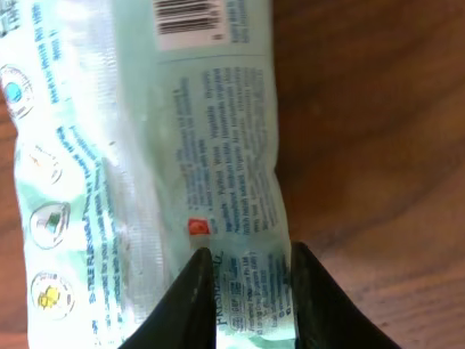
In the gripper's forward direction, the gap from the tips to the green packet near (123, 23) measures 2 cm.
The horizontal offset in the image from the tool tip to the green packet near (123, 23) is 3 cm left.
In the gripper's frame, the green packet near (123, 23) sits relative to its pointing line, up or down, at 6 cm up.
